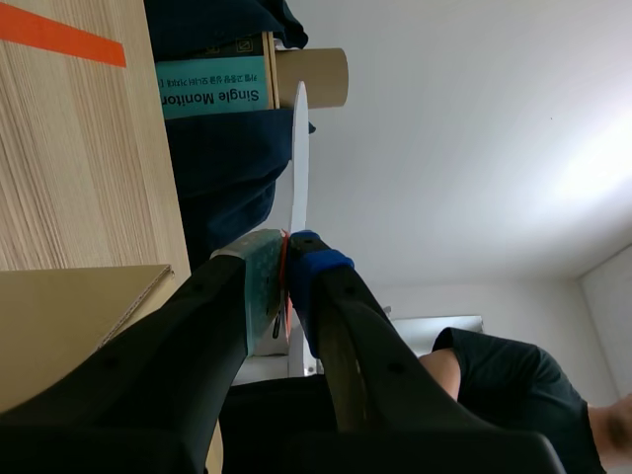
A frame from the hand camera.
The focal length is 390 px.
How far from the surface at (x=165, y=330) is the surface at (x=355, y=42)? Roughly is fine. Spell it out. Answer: Forty-one inches.
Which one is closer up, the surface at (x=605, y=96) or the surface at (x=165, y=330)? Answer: The surface at (x=165, y=330).
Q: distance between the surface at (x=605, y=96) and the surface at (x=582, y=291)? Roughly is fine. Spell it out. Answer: Sixty-seven inches.
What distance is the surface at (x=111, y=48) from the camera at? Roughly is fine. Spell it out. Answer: Twelve inches.
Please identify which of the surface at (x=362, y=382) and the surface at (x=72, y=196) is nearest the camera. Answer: The surface at (x=362, y=382).
